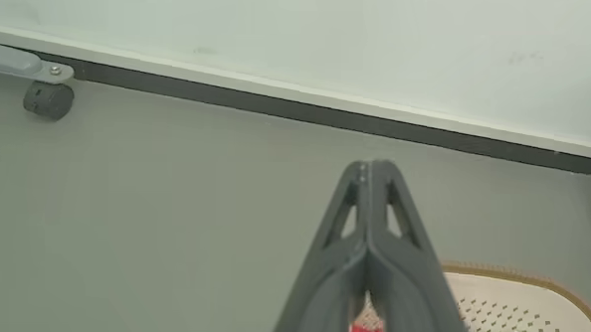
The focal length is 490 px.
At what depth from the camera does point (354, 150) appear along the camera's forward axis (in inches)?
30.24

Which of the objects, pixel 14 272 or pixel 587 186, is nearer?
pixel 14 272

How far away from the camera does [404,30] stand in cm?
68.0

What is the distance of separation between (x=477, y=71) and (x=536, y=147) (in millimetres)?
193

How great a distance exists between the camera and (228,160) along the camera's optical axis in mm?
722

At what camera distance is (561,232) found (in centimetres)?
71.5

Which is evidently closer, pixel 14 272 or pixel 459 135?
pixel 14 272

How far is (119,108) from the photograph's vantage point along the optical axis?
76.6cm

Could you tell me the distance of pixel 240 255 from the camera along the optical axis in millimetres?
613

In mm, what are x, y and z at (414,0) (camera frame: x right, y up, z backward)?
(165, 230, -650)

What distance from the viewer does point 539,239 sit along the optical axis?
0.70m

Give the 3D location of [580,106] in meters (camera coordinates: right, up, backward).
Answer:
(0.463, 0.097, -0.727)

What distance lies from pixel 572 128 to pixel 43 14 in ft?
2.75

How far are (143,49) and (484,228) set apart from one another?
0.58 meters

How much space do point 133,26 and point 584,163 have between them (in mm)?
777

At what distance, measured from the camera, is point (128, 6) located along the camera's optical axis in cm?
70.9

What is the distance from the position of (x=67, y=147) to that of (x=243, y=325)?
0.35m

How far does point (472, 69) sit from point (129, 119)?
519 millimetres

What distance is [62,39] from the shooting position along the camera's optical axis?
75.6 cm

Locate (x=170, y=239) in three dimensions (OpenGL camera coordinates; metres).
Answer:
(-0.149, -0.089, -0.617)
